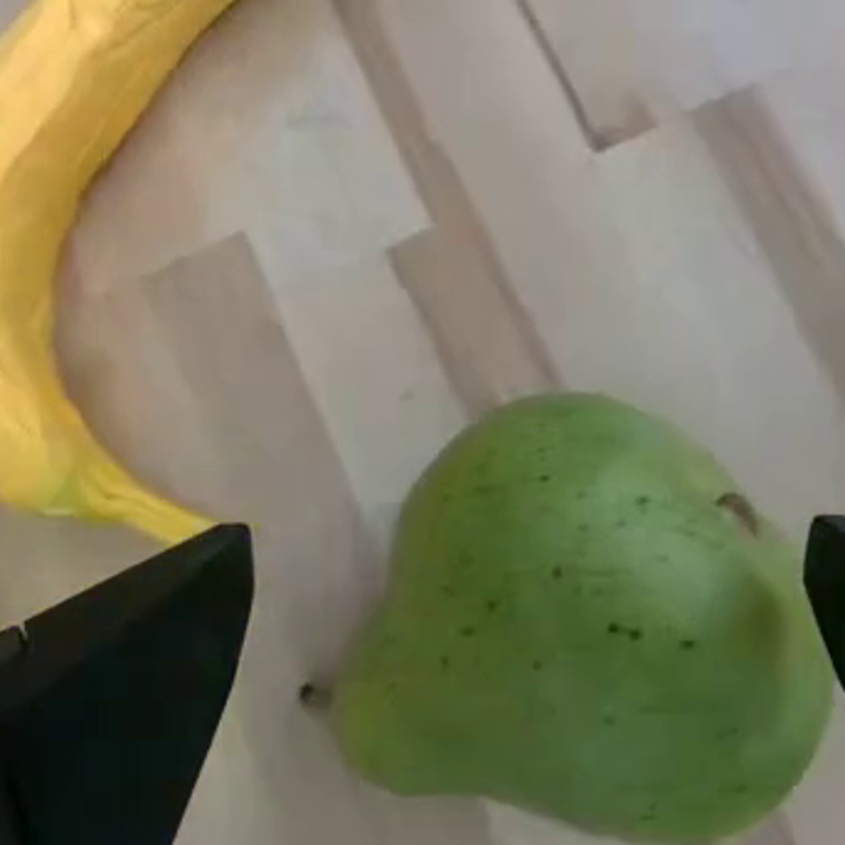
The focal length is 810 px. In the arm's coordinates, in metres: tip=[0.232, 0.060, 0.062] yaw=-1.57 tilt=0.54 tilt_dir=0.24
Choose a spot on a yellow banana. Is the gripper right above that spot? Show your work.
Yellow banana: pixel (80, 62)
Where the gripper would land: (566, 566)
Error right in the picture ≈ -0.105 m
Error up in the picture ≈ 0.111 m
Picture right, in the arm's axes = (cos(yaw), sin(yaw)) = (cos(-1.57), sin(-1.57)) = (0.001, -1.000)
Picture up, in the arm's axes = (-sin(yaw), cos(yaw)) = (1.000, 0.001)
Move = error right * picture right + error up * picture up = -0.105 * (0.001, -1.000) + 0.111 * (1.000, 0.001) = (0.111, 0.105) m
Target = tip + move = (0.232, 0.060) + (0.111, 0.105) = (0.343, 0.165) m
Distance to move = sqrt(0.111^2 + 0.105^2) = 0.153 m
Lined up (within 0.02 m)? 0.153 >= 0.02, so no
